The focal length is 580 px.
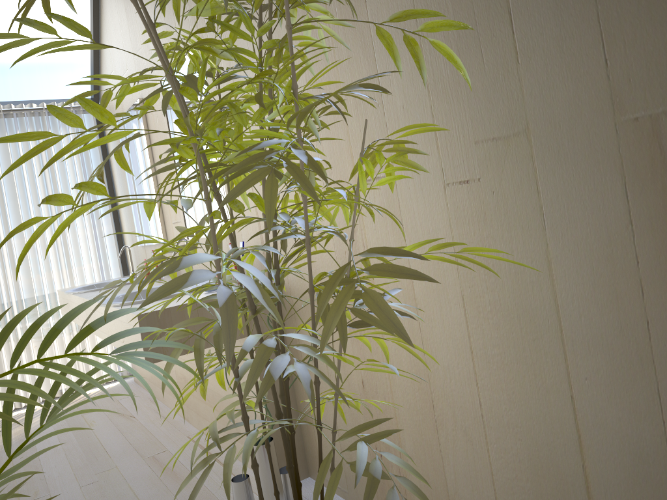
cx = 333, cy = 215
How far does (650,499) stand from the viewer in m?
1.04

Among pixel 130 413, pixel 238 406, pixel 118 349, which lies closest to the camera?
pixel 118 349

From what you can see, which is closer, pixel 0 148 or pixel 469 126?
pixel 469 126

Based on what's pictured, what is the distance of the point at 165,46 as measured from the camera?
1085 millimetres

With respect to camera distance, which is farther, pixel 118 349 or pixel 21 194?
pixel 21 194

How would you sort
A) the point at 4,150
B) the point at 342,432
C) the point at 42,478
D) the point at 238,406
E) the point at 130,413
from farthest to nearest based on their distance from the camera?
the point at 4,150
the point at 130,413
the point at 42,478
the point at 238,406
the point at 342,432

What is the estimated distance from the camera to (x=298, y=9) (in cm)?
180

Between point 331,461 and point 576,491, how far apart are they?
540 mm

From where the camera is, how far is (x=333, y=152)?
176 centimetres

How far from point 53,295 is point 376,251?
12.7 feet

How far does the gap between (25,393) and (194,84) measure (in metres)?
3.83

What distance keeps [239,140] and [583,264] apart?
2.23 feet

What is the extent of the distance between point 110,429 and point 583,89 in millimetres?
3133

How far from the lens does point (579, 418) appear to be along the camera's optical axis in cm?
115

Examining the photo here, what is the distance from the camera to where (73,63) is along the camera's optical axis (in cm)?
1357

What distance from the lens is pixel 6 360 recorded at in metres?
3.92

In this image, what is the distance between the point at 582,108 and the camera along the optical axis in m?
1.04

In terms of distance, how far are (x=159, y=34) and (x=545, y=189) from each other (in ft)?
2.61

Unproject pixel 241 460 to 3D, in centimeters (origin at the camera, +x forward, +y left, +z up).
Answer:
(249, 40, -106)

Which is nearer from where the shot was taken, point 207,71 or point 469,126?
point 207,71

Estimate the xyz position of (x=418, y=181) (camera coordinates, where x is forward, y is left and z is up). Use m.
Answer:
(1.45, -0.21, 0.09)

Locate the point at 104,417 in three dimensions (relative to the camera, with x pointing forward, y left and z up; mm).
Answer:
(3480, 1382, -1221)

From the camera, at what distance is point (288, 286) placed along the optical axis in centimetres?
216
